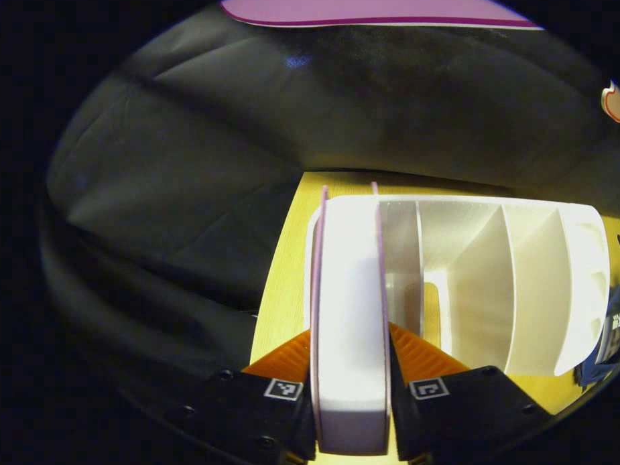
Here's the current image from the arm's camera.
depth at the thick book at (x=348, y=311): 10.6 centimeters.
true distance the point at (x=278, y=374) to the thick book at (x=348, y=311): 5.3 centimeters.
the point at (x=300, y=370) distance from lens: 8.1 centimeters.
the point at (x=385, y=374) z distance from camera: 7.7 centimeters.
closer: the point at (x=252, y=382) or the point at (x=379, y=345): The point at (x=252, y=382).
depth at the point at (x=360, y=398): 7.3 centimeters.
3D dist the point at (x=300, y=370) to the point at (x=372, y=262): 7.8 centimeters.
